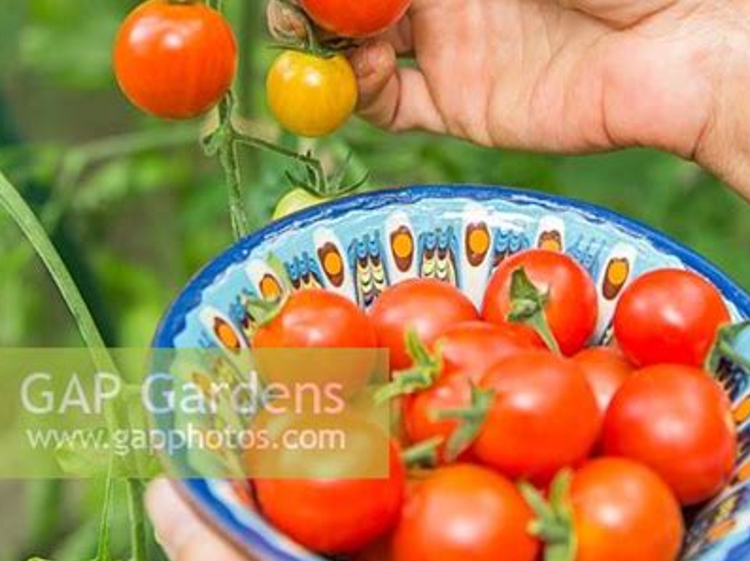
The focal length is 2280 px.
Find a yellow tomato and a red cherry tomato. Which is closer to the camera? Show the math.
Yellow tomato: pixel (310, 91), depth: about 59.4 cm
Red cherry tomato: pixel (329, 497), depth: about 48.9 cm
Depths: 48.9 < 59.4
Closer: red cherry tomato
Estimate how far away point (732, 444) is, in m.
0.523
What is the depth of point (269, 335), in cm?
53.7
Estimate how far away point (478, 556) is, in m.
0.483
